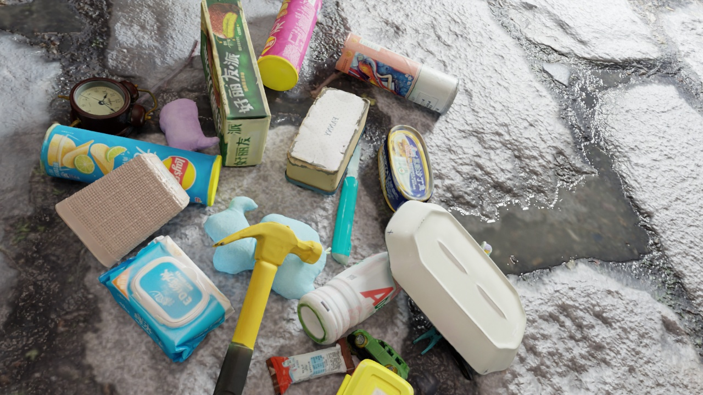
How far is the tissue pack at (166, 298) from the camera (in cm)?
59.4
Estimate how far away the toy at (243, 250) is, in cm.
66.7
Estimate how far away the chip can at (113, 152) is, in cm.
66.5
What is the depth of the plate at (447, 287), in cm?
68.2
